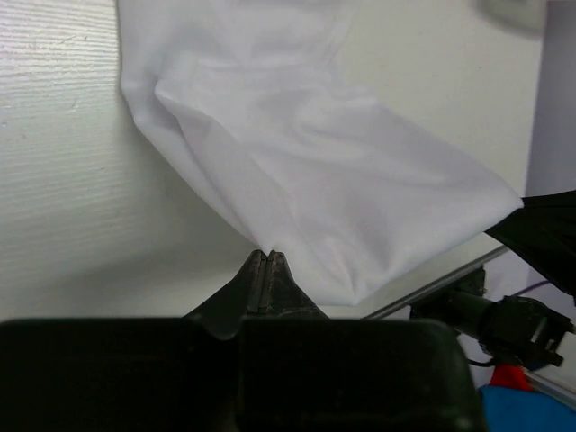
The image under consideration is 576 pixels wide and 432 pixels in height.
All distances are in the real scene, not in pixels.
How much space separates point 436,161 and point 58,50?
0.838 ft

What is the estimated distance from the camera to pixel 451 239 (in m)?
0.197

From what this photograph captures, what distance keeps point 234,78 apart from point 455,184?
183 mm

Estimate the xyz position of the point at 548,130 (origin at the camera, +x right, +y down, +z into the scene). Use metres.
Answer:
(0.475, -0.159, 0.620)

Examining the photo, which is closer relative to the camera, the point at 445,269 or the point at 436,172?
the point at 436,172

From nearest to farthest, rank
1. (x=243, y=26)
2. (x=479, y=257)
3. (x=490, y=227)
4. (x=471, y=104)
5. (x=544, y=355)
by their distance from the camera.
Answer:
(x=490, y=227) → (x=243, y=26) → (x=544, y=355) → (x=471, y=104) → (x=479, y=257)

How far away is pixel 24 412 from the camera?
3.0 cm

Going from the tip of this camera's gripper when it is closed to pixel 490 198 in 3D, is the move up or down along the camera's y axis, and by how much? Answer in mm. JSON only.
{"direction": "up", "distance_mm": 29}

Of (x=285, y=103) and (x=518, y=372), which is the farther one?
(x=518, y=372)

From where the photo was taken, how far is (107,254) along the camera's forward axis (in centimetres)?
26.2

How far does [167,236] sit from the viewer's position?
286 mm

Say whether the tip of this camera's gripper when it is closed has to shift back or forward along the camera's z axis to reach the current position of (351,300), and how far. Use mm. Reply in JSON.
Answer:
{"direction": "forward", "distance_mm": 22}

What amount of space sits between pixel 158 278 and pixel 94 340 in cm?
27.0

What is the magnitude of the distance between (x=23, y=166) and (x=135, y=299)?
0.404ft

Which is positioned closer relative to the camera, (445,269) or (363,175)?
(363,175)

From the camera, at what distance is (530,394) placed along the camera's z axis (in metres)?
0.631

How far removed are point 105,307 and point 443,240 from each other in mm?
242

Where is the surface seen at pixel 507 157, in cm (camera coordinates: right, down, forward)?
(38.4, -10.6, 59.4)

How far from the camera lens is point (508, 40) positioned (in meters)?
0.523

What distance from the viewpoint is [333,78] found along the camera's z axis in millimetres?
340

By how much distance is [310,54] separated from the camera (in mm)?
326

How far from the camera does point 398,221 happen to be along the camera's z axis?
0.198 m

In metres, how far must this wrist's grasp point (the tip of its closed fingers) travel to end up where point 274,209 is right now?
0.038

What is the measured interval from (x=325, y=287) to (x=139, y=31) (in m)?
0.213

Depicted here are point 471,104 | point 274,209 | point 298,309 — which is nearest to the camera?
point 298,309

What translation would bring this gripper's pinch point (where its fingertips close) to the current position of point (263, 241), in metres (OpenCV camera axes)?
(-0.003, -0.007, 0.012)

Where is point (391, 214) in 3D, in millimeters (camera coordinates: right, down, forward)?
(63, -3, 203)
